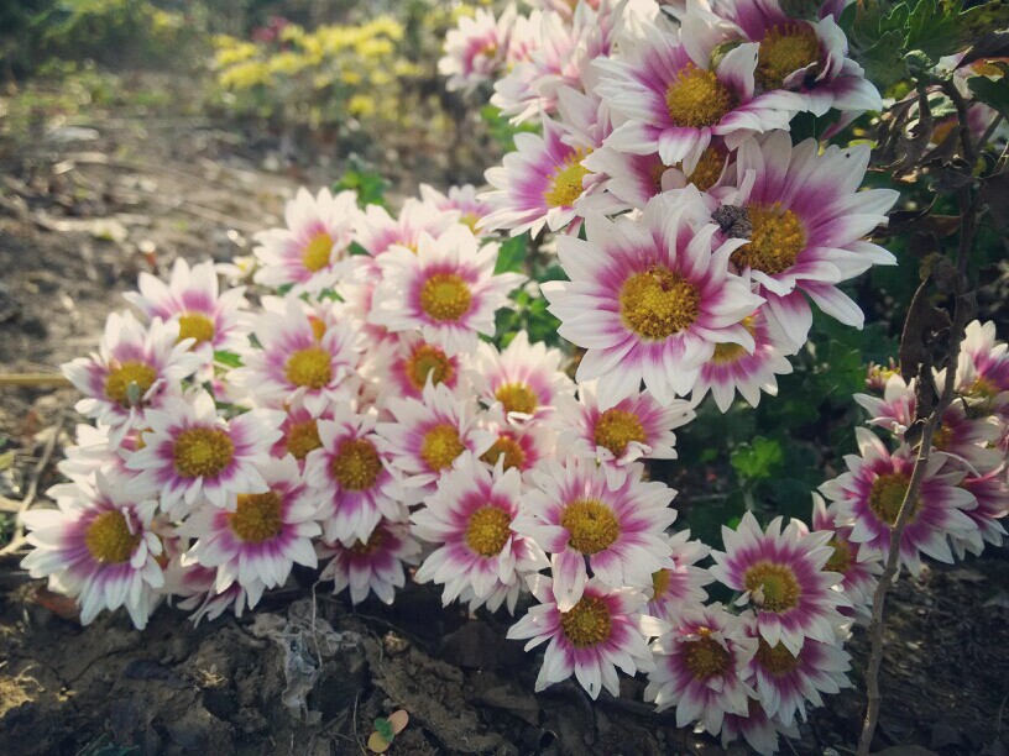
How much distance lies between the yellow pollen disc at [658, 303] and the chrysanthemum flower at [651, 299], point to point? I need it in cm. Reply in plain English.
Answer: The vector from the yellow pollen disc at [658, 303] to the chrysanthemum flower at [651, 299] has a length of 0.2 centimetres.
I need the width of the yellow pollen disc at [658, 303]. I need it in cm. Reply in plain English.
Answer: The yellow pollen disc at [658, 303] has a width of 1.9 centimetres.
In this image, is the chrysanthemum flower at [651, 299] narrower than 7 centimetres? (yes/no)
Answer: Yes.
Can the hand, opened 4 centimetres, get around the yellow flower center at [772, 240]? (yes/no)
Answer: Yes.
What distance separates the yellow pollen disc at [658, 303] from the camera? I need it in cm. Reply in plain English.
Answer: From where the picture was taken, the yellow pollen disc at [658, 303] is about 24.7 centimetres away.
